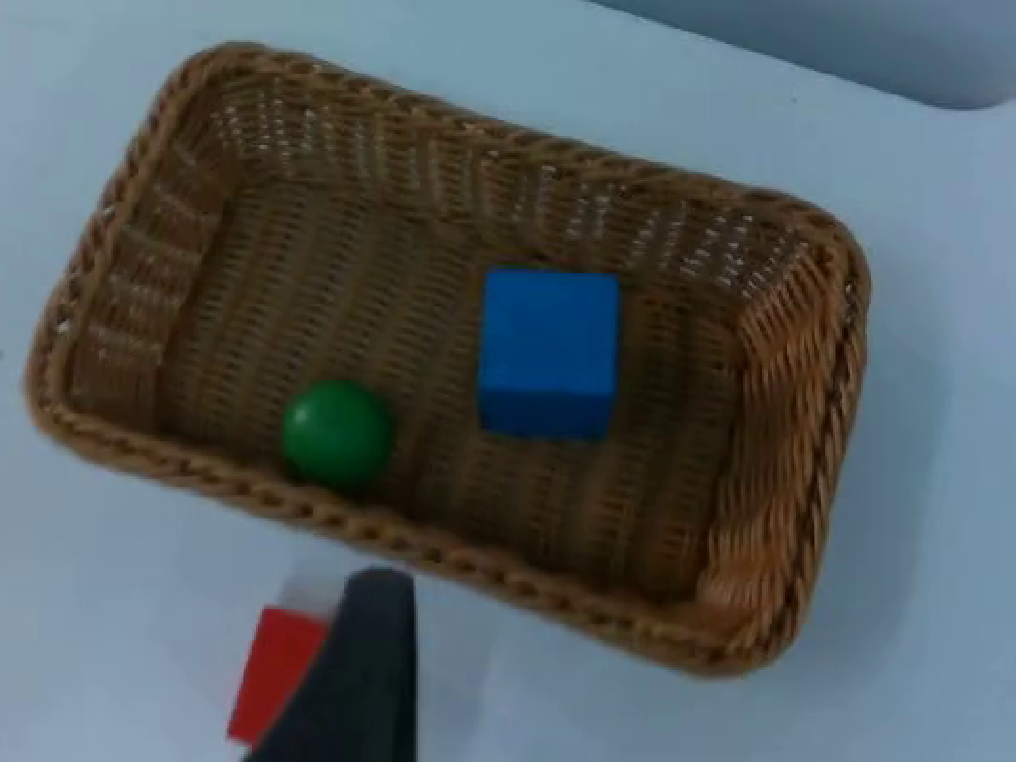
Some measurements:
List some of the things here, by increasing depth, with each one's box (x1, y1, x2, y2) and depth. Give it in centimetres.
- red block: [227, 607, 328, 745], 41.2 cm
- blue cube: [477, 269, 619, 439], 42.8 cm
- green ball: [283, 380, 393, 489], 43.7 cm
- brown wicker basket: [27, 44, 869, 672], 51.9 cm

